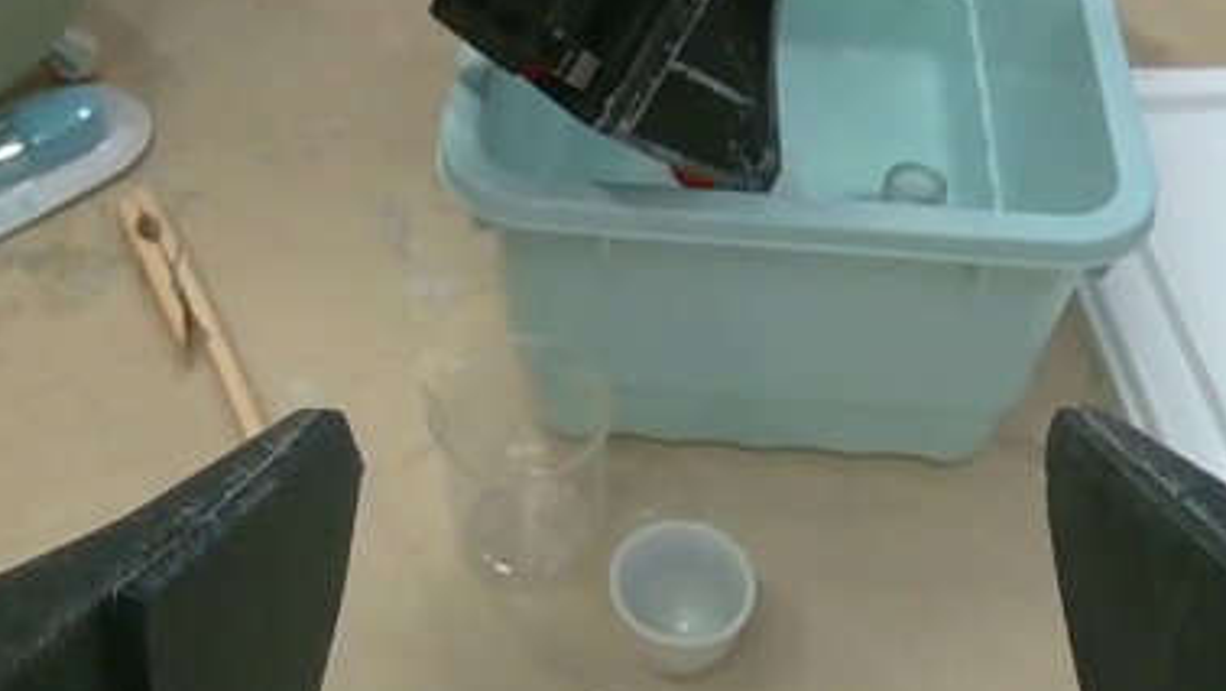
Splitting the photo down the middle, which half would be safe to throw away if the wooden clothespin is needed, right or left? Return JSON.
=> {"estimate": "right"}
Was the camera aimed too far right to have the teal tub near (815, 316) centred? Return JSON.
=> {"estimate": "no"}
